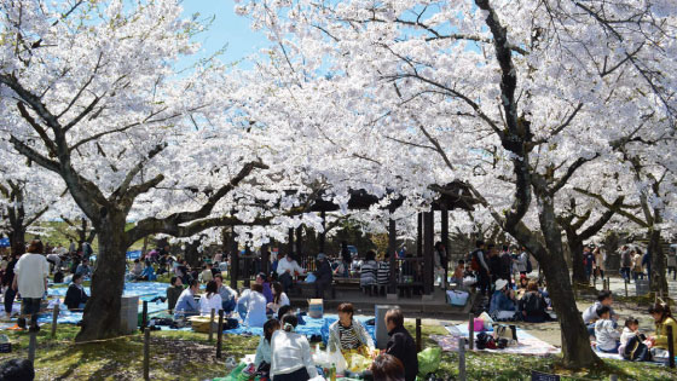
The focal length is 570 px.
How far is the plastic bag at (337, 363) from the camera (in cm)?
789.8
